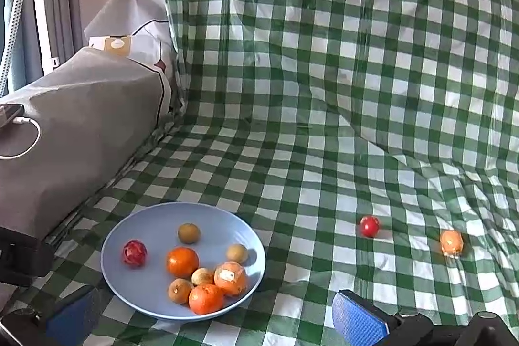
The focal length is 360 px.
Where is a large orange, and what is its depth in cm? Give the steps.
Position in the image: (183, 262)
Opposite edges: (166, 262), (198, 262)
Apparent span = 198 - 166 = 32 px
True span ≈ 3.8 cm
Distance = focal length * true span / apparent span = 360 * 3.8 / 32 = 42.8 cm
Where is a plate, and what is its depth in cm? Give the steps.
Position in the image: (140, 288)
Opposite edges: (101, 253), (264, 269)
Apparent span = sqrt((264 - 101)^2 + (269 - 253)^2) = 164 px
True span ≈ 19.5 cm
Distance = focal length * true span / apparent span = 360 * 19.5 / 164 = 42.8 cm
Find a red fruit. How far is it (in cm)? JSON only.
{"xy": [135, 252], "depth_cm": 41.4}
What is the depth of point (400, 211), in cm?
53.4
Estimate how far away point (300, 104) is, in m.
0.698
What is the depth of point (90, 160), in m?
0.493
